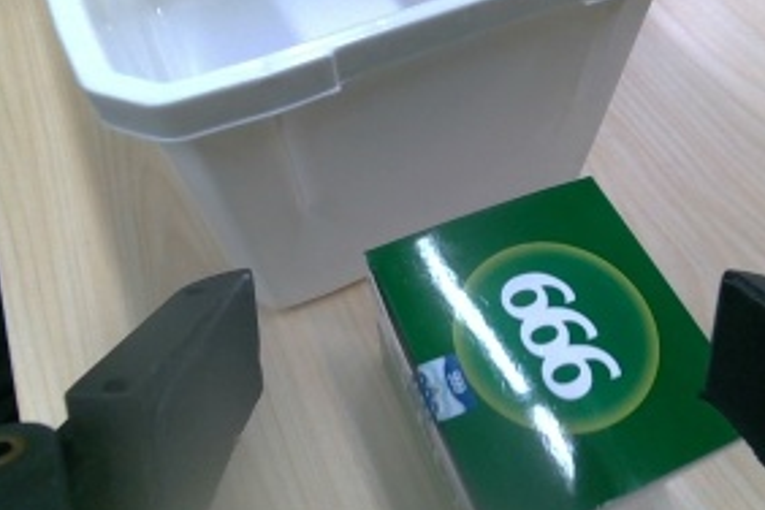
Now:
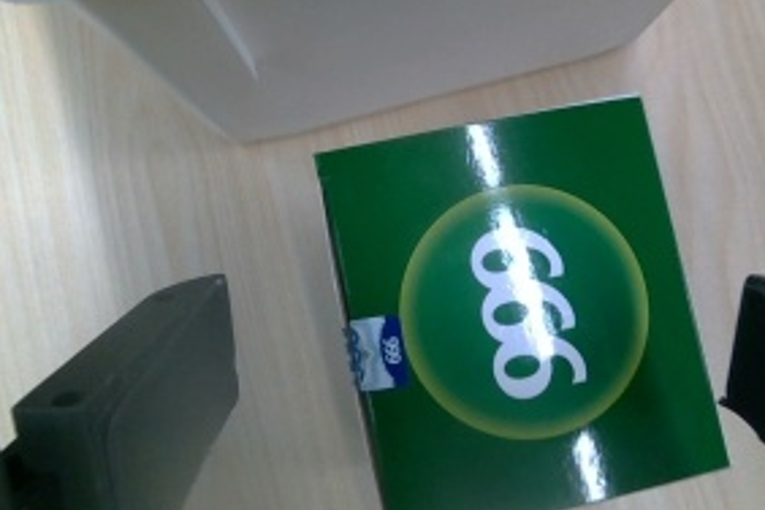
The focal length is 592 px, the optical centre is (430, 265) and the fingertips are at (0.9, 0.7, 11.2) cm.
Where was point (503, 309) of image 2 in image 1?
[537, 332]
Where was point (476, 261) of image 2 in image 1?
[506, 301]
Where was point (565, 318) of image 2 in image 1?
[589, 331]
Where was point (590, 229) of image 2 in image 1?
[588, 266]
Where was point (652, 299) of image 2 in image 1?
[653, 310]
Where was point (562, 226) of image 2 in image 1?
[566, 267]
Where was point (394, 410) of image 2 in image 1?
[473, 428]
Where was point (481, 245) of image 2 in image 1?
[507, 289]
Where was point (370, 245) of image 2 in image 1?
[419, 304]
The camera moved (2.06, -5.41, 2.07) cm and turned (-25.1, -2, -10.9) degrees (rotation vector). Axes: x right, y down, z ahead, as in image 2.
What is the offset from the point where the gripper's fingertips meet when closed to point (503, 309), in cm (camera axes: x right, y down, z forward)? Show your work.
In image 1: (537, 332)
Lens distortion: small
With the camera's turn undone = (537, 332) rotated by (25.1, 2, 10.9) degrees = (574, 89)
Parallax in y = 89 - 309 = -220 px
Pixels from centre = 89 - 265 = -176 px
Depth = (focal length * move down - pixels from centre * move ahead) / parallax = (592 * (-5.41) - (-176) * 2.07) / (-220) = (-3202.72 - (-364.32)) / (-220) = -2838.4 / (-220) = 12.9 cm
Right of the camera = (x - centre x) * depth / focal length = (503 - 430) * 12.9 / 592 = 1.6 cm
Down from the camera = (y - centre y) * depth / focal length = (309 - 265) * 12.9 / 592 = 1.0 cm
From the fingertips = (right, down, depth) - fingertips = (1.6, 1.0, 12.9) - (0.9, 0.7, 11.2) = (0.7, 0.3, 1.7) cm
Is that point where the fingertips would close? maybe
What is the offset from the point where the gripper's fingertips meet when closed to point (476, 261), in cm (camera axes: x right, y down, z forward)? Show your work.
In image 1: (506, 301)
Lens distortion: small
With the camera's turn undone = (506, 301) rotated by (25.1, 2, 10.9) degrees = (551, 49)
Parallax in y = 49 - 261 = -212 px
Pixels from centre = 49 - 265 = -216 px
Depth = (focal length * move down - pixels from centre * move ahead) / parallax = (592 * (-5.41) - (-216) * 2.07) / (-212) = (-3202.72 - (-447.12)) / (-212) = -2755.6 / (-212) = 13.0 cm
Right of the camera = (x - centre x) * depth / focal length = (476 - 430) * 13.0 / 592 = 1.0 cm
Down from the camera = (y - centre y) * depth / focal length = (261 - 265) * 13.0 / 592 = -0.1 cm
From the fingertips = (right, down, depth) - fingertips = (1.0, -0.1, 13.0) - (0.9, 0.7, 11.2) = (0.1, -0.8, 1.8) cm
Is that point where the fingertips would close? no
